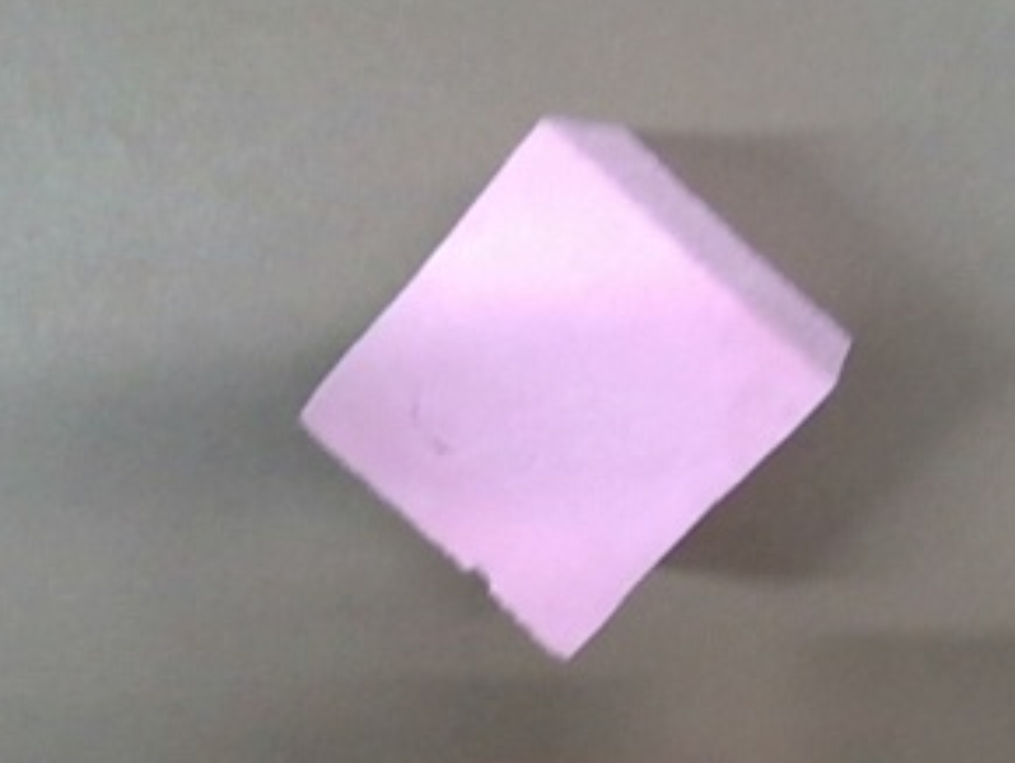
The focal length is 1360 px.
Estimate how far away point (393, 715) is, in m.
0.289
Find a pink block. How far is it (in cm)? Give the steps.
Location: (593, 362)
Opposite edges: (438, 253), (710, 505)
Size in pixels = sqrt((710 - 438)**2 + (505 - 253)**2) = 371 px
Physical size ~ 5.7 cm
Distance = focal length * physical size / size in pixels = 1360 * 5.7 / 371 = 20.9 cm
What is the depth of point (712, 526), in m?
0.269
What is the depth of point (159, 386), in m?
0.281
